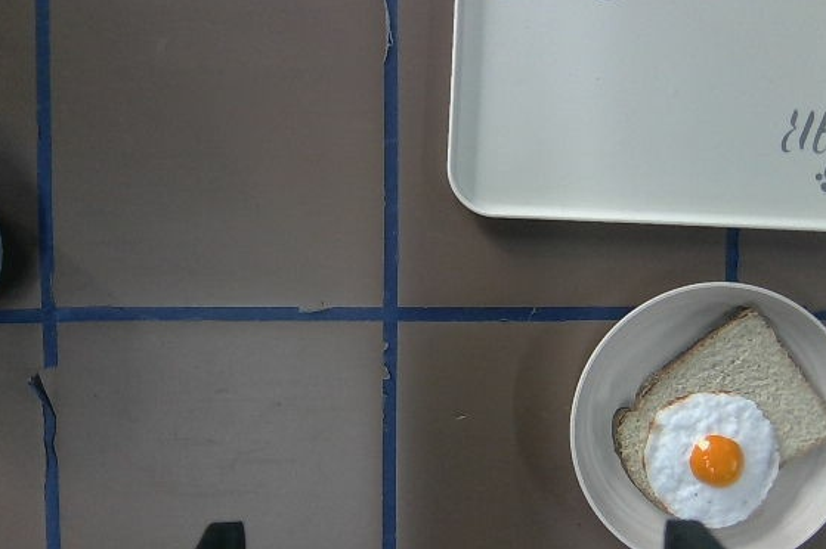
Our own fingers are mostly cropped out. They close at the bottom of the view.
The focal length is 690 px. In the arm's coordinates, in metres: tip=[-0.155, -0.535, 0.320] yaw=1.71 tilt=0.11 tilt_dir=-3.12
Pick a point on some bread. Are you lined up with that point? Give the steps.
Bread: at (741, 357)
Going straight down, the gripper lands at: (411, 372)
Offset right in the image ≈ 0.222 m
Offset up in the image ≈ 0.007 m
Image right, in the arm's axes = (cos(yaw), sin(yaw)) = (cos(1.71), sin(1.71)) = (-0.139, 0.990)
Image up, in the arm's axes = (-sin(yaw), cos(yaw)) = (-0.990, -0.139)
Move = offset right × image right + offset up × image up = 0.222 × (-0.139, 0.990) + 0.007 × (-0.990, -0.139) = (-0.038, 0.219) m
Target = tip + move = (-0.155, -0.535) + (-0.038, 0.219) = (-0.193, -0.316) m
Distance to move = √((-0.038)² + 0.219²) = 0.222 m
Lined up (within 0.02 m)? 0.222 ≥ 0.02, so no
